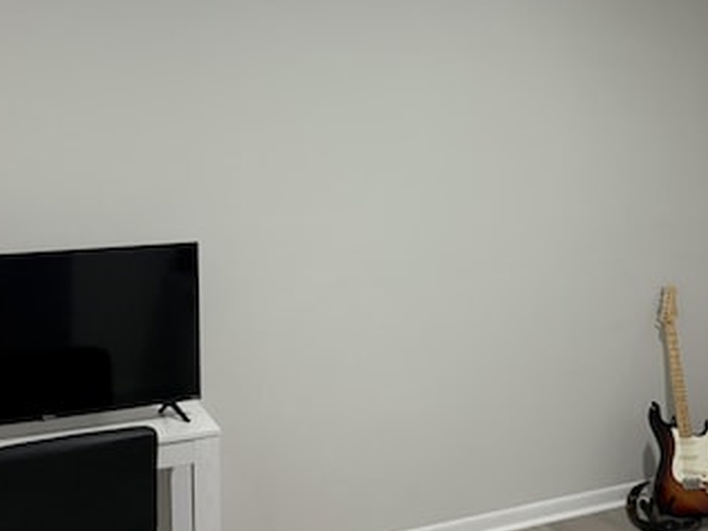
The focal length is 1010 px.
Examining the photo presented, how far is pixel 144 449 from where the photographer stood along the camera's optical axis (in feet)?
8.57

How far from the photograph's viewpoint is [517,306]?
385 cm

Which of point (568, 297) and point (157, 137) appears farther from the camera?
point (568, 297)

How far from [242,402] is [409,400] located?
2.04 ft

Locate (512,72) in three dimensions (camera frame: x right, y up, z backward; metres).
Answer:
(0.60, 0.73, -3.73)

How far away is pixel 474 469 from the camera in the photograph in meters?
3.85

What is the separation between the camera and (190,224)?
10.9 ft

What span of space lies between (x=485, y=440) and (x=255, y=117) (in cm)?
150

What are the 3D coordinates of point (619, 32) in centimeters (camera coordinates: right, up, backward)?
(106, 93, -390)

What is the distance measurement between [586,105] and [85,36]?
6.17 feet

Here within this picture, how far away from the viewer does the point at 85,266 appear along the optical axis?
2.96m

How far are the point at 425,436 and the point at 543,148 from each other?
1.17m

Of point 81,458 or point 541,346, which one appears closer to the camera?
point 81,458

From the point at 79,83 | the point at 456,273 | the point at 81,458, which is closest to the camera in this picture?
the point at 81,458

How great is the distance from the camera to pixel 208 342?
3414mm

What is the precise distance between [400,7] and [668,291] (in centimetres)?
161

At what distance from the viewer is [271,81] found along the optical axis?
3378 mm

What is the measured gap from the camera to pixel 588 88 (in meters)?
3.87

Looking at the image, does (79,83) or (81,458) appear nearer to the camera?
(81,458)

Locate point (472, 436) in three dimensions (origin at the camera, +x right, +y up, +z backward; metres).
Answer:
(0.45, -0.64, -3.83)

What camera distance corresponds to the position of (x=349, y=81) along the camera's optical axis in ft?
11.4

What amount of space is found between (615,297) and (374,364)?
3.50 ft

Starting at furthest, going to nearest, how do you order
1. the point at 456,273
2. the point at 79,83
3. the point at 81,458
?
the point at 456,273, the point at 79,83, the point at 81,458
